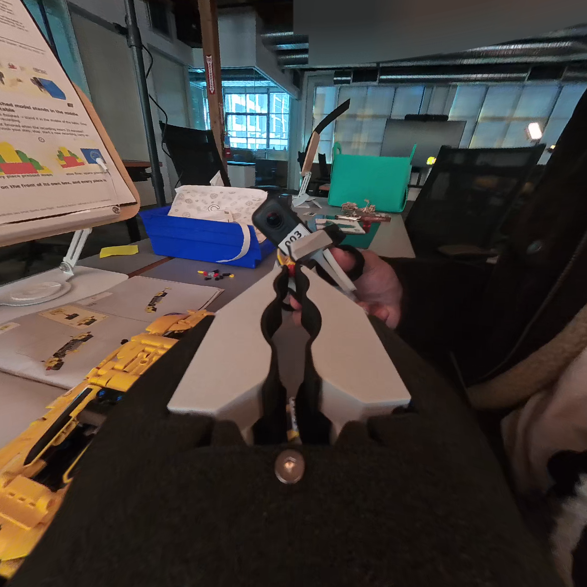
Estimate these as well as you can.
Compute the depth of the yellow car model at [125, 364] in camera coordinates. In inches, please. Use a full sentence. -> Along the camera's viewing axis, the yellow car model at [125, 364] is 8.4 inches out.
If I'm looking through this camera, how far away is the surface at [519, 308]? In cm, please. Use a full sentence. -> From the viewpoint of this photo, the surface at [519, 308] is 24.0 centimetres away.
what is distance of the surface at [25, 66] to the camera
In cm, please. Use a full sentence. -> The range from the camera to the surface at [25, 66] is 35.7 centimetres.
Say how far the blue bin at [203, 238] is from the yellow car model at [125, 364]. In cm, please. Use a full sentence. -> The actual distance between the blue bin at [203, 238] and the yellow car model at [125, 364] is close to 39.5 centimetres.
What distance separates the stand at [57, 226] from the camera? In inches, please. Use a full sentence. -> Along the camera's viewing axis, the stand at [57, 226] is 13.8 inches out.
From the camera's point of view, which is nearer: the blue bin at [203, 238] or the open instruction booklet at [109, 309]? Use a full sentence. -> Of the open instruction booklet at [109, 309] and the blue bin at [203, 238], the one nearer the lens is the open instruction booklet.
